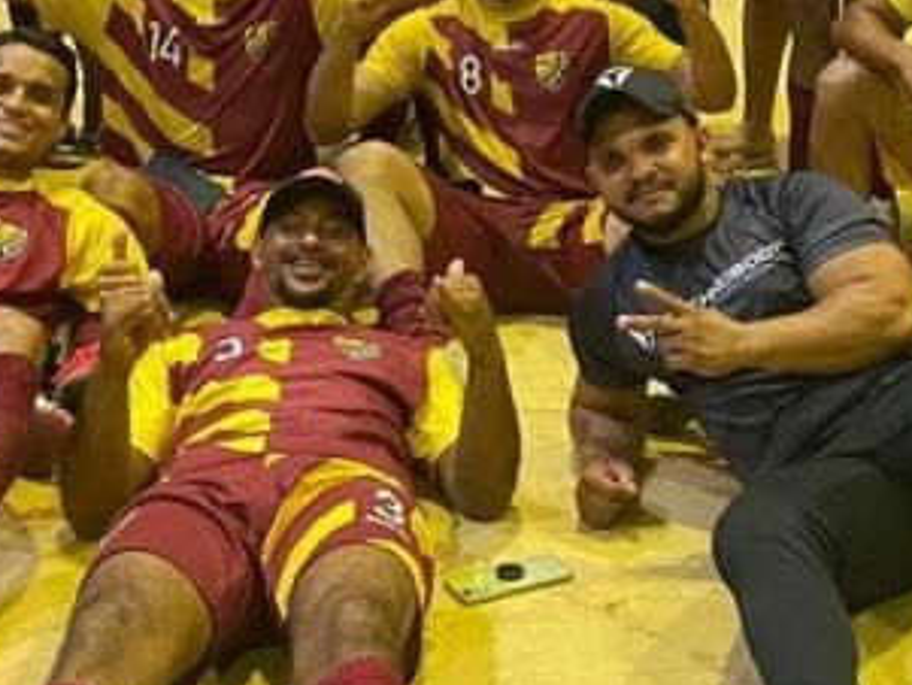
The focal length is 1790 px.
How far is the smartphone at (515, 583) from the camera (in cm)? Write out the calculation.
Opposite edges: (444, 592), (566, 564)
Physical span parallel to the image plane ≈ 24.3 cm
Span in the image = √((566 − 444)² + (592 − 564)²) = 125 px
Distance = focal length × physical span / span in the image = 1790 × 24.3 / 125 = 348.0 cm
